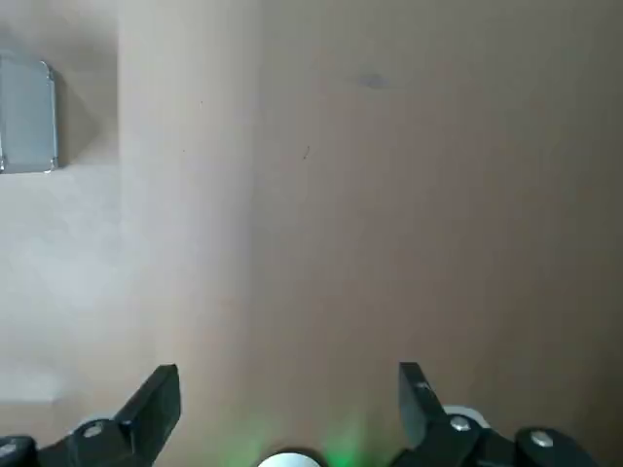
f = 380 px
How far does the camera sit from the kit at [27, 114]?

about 0.515 m

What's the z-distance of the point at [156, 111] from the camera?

about 0.582 m

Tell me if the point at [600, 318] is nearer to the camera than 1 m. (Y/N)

Y

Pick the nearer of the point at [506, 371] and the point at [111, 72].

the point at [111, 72]

